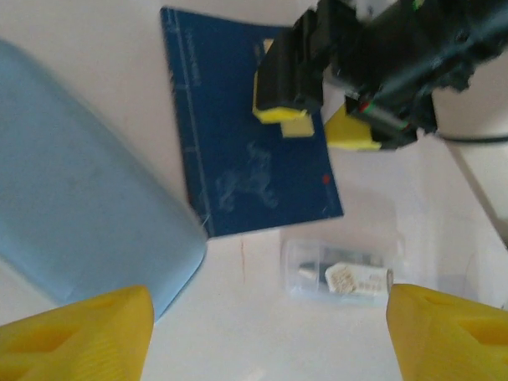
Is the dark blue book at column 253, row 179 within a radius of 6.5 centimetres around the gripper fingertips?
No
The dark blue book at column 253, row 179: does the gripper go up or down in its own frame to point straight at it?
Down
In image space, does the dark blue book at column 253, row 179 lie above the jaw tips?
Yes
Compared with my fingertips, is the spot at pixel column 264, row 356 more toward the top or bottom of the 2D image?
Bottom
